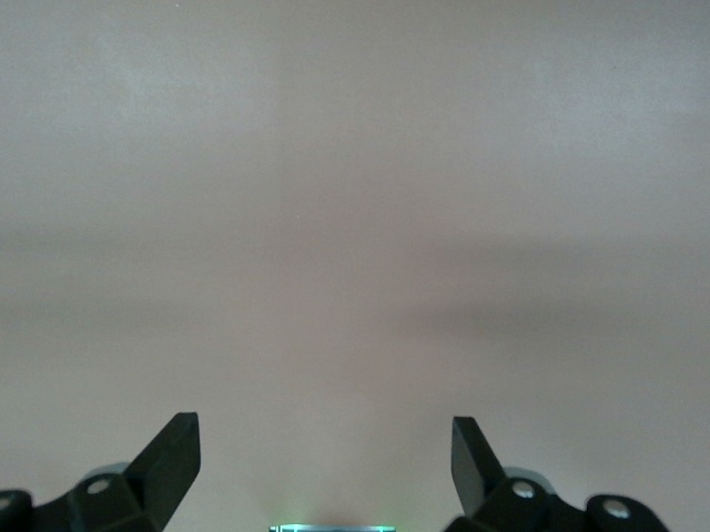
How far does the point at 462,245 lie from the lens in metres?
0.55

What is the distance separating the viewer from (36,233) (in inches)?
20.85

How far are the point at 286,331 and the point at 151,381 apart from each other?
0.20 meters

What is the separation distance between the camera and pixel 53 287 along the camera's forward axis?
0.55 meters

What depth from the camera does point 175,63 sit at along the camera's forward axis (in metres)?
0.48

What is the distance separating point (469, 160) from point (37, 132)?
51.1 cm

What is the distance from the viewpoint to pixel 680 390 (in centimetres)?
61.8

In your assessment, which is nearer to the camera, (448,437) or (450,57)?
(450,57)

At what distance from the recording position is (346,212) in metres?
0.53

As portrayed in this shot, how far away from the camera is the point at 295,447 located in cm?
62.7

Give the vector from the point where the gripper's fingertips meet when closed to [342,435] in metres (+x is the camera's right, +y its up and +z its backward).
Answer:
(-0.012, -0.184, -0.460)

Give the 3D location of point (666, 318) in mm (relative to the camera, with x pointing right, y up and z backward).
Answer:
(424, -70, -584)

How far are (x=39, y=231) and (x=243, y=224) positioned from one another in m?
0.26

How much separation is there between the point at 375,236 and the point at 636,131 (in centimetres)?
33.8

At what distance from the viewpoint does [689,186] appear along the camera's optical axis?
20.98 inches

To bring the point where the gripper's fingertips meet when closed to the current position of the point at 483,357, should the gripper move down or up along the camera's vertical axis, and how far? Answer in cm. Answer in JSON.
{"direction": "down", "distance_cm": 6.5}

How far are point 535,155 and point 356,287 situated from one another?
0.27 m

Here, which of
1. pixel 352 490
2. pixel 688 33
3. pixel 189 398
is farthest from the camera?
pixel 352 490

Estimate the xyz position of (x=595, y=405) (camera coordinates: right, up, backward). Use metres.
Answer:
(0.346, -0.200, -0.620)

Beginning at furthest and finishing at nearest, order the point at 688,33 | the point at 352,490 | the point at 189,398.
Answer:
the point at 352,490
the point at 189,398
the point at 688,33

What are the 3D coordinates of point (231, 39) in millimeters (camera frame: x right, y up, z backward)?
(-141, 255, -475)

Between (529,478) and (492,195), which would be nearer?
(492,195)

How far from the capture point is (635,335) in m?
0.59

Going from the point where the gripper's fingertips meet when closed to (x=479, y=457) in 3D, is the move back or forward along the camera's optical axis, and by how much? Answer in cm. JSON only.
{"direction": "back", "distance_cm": 4.4}

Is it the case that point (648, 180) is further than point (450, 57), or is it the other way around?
point (648, 180)

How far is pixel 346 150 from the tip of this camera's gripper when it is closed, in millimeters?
401

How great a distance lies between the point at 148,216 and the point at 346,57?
30.6cm
